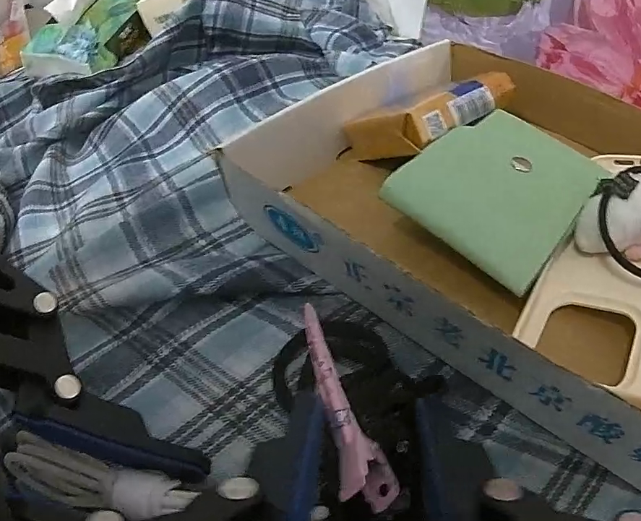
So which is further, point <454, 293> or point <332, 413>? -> point <454, 293>
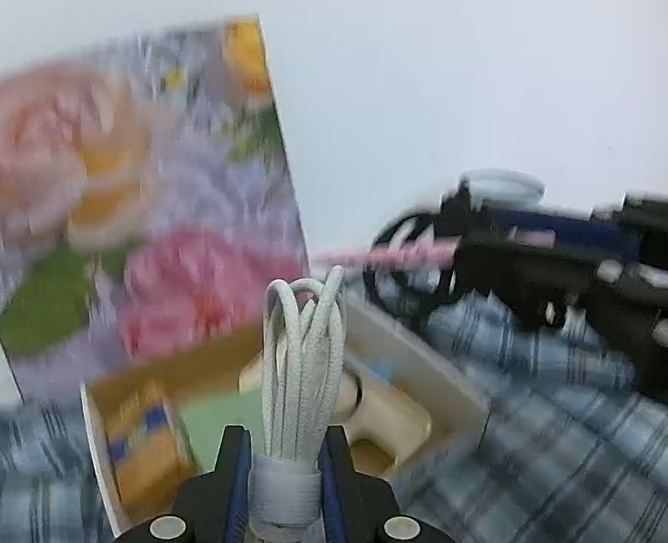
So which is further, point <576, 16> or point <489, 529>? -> point <576, 16>
